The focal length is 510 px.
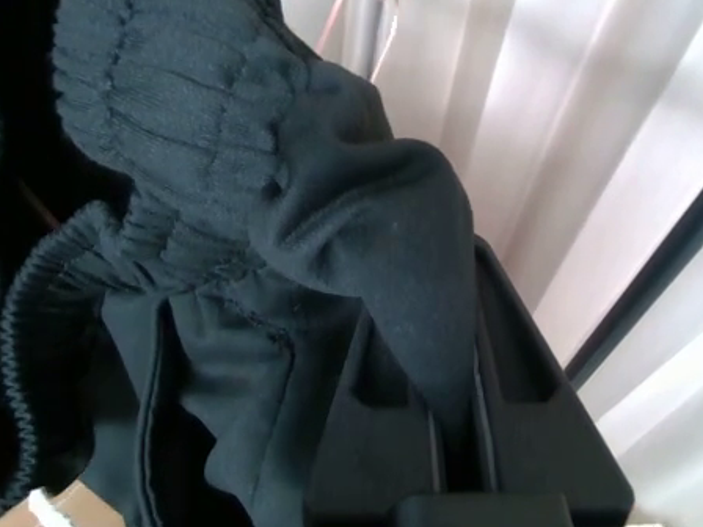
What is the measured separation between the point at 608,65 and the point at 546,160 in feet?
0.551

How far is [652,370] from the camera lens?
86.9 cm

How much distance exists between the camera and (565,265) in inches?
33.14

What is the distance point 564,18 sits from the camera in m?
0.613

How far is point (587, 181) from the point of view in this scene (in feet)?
2.373

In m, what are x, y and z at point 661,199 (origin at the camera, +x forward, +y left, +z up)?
(0.670, -0.435, 0.089)

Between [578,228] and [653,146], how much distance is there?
0.595ft

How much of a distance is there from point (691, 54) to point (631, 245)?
294 mm

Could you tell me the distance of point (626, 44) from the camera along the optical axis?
585 millimetres

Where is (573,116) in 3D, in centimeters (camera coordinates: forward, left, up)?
(67.7, -30.9, 20.4)

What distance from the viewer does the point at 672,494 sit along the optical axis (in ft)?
3.398

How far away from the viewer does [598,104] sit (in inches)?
25.37

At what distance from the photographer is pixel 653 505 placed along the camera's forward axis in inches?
43.05

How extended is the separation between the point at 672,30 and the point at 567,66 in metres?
0.128

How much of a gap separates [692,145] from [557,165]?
0.184 m

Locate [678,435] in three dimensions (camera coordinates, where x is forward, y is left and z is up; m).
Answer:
(0.924, -0.639, -0.336)

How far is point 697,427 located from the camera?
88.2cm

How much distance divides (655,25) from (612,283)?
40.3 cm
